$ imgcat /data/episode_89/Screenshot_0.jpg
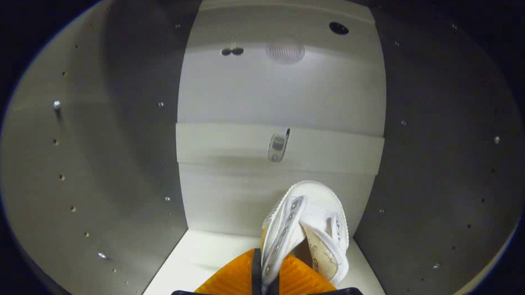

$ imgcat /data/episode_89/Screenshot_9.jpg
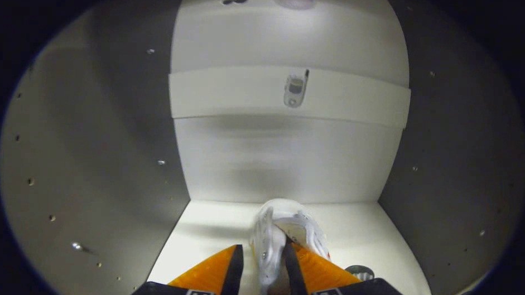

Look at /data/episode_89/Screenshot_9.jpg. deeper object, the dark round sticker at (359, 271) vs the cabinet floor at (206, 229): the cabinet floor
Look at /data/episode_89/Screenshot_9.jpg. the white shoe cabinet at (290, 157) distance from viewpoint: 24 cm
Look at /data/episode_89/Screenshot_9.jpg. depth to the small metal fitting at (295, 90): 20 cm
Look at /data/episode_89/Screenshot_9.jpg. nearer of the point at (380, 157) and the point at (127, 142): the point at (127, 142)
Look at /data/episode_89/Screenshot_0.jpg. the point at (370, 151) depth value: 25 cm
